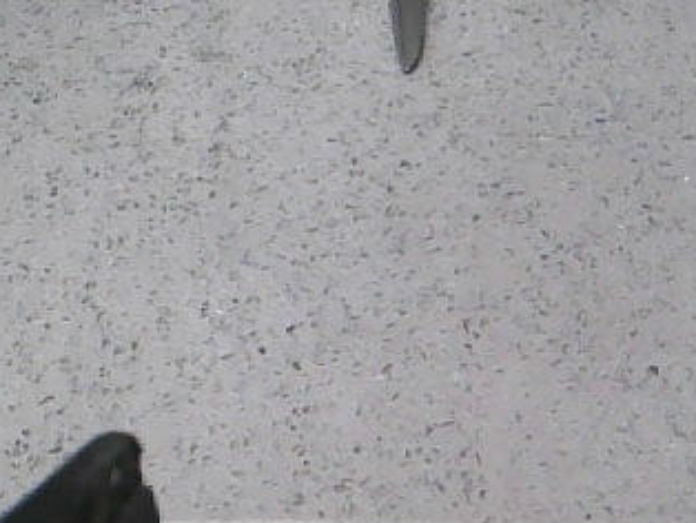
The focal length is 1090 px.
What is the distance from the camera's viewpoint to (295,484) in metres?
0.270

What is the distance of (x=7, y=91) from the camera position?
1.120 ft

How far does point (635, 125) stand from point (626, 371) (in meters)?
0.090

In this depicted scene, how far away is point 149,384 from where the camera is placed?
28.5cm

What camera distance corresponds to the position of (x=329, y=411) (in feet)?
0.922

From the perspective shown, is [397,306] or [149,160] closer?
[397,306]

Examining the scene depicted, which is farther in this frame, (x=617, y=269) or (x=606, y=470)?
(x=617, y=269)

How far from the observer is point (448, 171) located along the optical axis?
327mm

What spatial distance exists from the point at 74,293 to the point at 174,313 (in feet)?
0.089

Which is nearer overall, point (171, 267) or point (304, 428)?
point (304, 428)

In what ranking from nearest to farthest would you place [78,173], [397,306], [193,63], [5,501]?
[5,501]
[397,306]
[78,173]
[193,63]

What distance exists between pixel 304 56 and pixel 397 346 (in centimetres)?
11.2

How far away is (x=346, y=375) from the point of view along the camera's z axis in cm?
28.7

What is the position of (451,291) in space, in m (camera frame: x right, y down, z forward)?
(0.029, 0.008, 0.302)

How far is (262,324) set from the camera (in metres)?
0.295

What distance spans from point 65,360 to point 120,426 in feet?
0.081

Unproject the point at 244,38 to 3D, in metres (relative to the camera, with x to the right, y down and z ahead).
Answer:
(-0.034, -0.073, 0.358)

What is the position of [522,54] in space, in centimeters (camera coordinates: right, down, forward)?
(5.8, -6.9, 35.7)

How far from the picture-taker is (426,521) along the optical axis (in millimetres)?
264

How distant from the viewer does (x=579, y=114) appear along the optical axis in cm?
34.2

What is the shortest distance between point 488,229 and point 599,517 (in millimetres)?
89

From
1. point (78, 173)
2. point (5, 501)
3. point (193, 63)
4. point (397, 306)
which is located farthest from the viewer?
point (193, 63)

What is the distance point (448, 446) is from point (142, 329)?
8.6 cm
